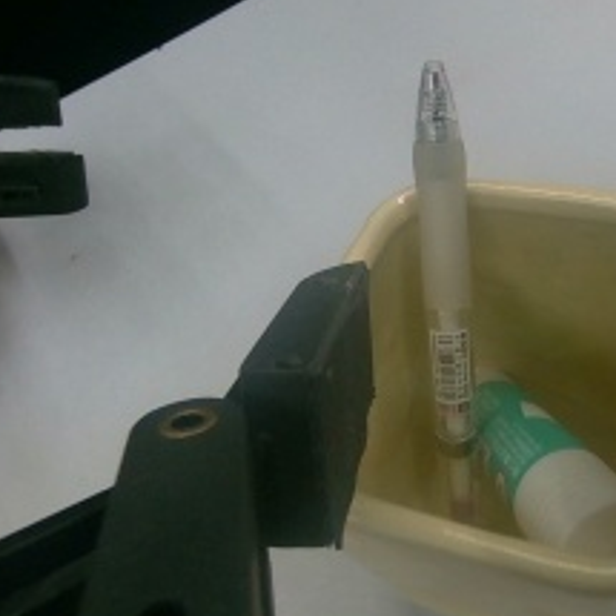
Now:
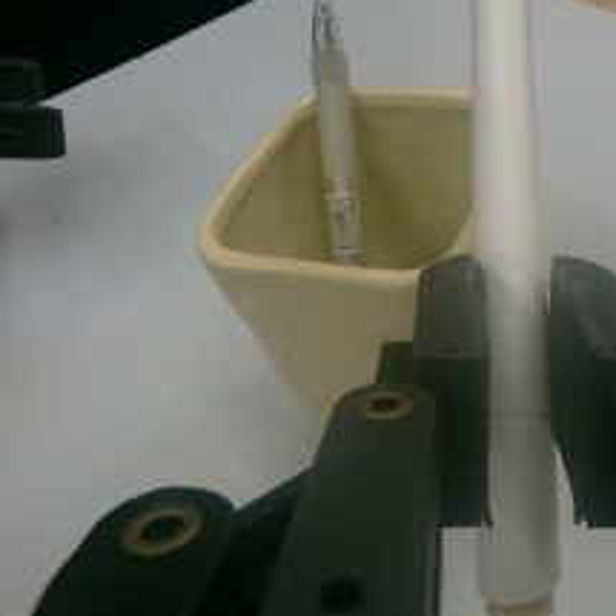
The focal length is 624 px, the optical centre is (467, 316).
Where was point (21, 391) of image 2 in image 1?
[37, 495]
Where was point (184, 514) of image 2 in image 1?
on the gripper
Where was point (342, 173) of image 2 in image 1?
[451, 299]
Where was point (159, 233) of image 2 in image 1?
[191, 284]
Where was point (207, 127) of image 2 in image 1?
[242, 141]
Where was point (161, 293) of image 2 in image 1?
[198, 368]
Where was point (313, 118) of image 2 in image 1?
[412, 223]
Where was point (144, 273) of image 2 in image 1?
[176, 339]
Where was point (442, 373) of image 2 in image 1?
on the gripper
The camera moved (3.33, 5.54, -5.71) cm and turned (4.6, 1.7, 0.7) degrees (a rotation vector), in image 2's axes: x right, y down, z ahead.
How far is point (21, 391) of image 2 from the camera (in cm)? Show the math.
In image 1: (37, 495)
Lens distortion: small
Corrected for the turn = (37, 495) rotated by (-4.6, -1.7, -0.7) degrees = (-1, 561)
Parallax in y = 561 − 391 = 170 px
Pixels from centre = 561 − 316 = 245 px
Depth = (focal length × move down − pixels from centre × move ahead) ÷ parallax = (624 × 5.54 − 245 × (-5.71)) ÷ 170 = (3456.96 − (-1398.95)) ÷ 170 = 4855.91 ÷ 170 = 28.6 cm
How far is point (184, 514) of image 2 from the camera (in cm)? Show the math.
In image 1: it moves with the camera, so can't triangulate
Depth ≈ 6.2 cm
